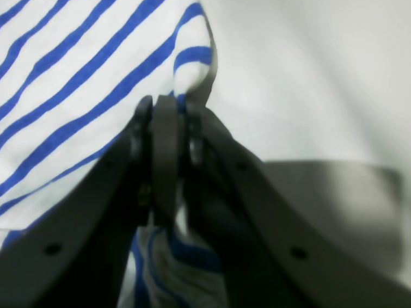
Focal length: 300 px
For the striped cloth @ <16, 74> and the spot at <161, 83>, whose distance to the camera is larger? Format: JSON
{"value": "striped cloth @ <16, 74>"}
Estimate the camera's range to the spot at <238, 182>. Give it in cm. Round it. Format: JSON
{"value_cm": 8}
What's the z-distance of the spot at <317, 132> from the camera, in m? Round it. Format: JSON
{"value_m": 0.11}
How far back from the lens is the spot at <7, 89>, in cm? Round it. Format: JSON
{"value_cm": 15}
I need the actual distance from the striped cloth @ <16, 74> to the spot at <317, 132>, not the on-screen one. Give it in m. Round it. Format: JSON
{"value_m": 0.14}
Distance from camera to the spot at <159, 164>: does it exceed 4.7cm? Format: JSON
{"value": true}
